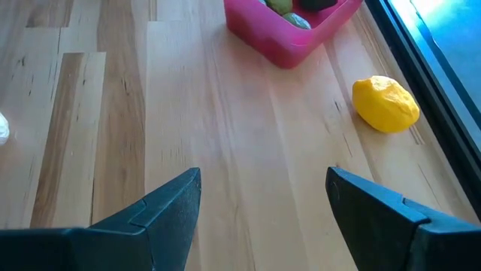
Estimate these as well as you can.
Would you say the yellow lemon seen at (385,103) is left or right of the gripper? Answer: Right
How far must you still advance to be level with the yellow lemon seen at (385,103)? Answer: 13.9 centimeters
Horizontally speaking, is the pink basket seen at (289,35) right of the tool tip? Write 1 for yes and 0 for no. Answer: 1
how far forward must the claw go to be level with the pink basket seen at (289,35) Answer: 16.6 centimeters
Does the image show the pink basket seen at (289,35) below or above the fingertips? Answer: Above
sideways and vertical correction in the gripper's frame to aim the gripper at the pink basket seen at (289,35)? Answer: Right: 3.3 centimeters and up: 6.5 centimeters
